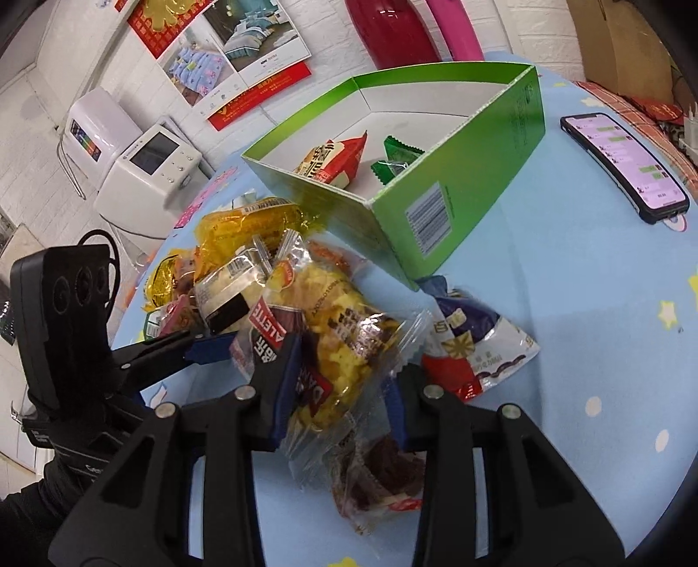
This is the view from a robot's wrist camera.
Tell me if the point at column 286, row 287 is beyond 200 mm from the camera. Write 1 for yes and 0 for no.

0

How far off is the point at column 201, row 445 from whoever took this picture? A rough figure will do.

about 64 mm

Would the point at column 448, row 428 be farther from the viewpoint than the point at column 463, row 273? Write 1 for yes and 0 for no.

0

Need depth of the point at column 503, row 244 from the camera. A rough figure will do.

about 140 mm

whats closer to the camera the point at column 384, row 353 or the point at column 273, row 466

the point at column 384, row 353

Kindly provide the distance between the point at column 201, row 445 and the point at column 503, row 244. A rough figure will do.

about 178 mm

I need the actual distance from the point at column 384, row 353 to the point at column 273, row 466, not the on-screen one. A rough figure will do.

about 106 mm

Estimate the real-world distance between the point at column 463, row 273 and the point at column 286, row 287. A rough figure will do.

about 101 mm

